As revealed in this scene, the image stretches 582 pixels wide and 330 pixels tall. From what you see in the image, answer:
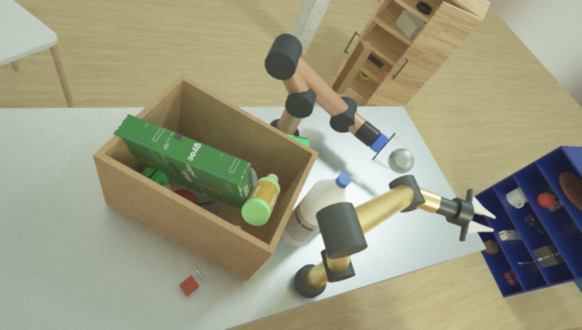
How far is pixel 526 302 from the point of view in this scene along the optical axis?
1934mm

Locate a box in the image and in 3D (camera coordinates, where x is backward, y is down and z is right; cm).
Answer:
[188, 161], at (-64.7, -0.6, -20.6)

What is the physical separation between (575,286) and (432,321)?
1.274m

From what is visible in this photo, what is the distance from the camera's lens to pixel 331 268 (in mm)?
674

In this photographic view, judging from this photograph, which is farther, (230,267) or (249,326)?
(249,326)

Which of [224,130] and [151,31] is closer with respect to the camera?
[224,130]

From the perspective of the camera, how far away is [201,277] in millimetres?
774

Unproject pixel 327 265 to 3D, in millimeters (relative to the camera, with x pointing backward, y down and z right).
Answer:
(-708, 221, 81)

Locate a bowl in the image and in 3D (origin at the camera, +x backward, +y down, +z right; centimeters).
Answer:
(401, 161), at (-105.2, -1.2, 35.9)

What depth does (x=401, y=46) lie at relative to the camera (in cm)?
235.7

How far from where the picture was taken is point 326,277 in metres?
0.744

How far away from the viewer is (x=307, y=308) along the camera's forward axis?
147.6cm

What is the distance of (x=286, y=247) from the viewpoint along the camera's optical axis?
90.0cm

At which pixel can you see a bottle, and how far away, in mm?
[309,206], 753 mm

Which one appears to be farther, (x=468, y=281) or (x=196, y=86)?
(x=468, y=281)

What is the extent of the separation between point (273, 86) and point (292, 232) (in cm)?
151.0

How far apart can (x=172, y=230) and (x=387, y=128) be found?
934 millimetres

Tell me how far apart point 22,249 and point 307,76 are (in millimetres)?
782

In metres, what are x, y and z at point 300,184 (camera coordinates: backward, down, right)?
(-0.757, 0.046, 0.023)

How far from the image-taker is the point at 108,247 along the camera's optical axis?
748 mm

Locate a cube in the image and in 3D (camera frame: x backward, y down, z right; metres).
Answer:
(189, 285), at (-0.736, 0.275, -0.233)
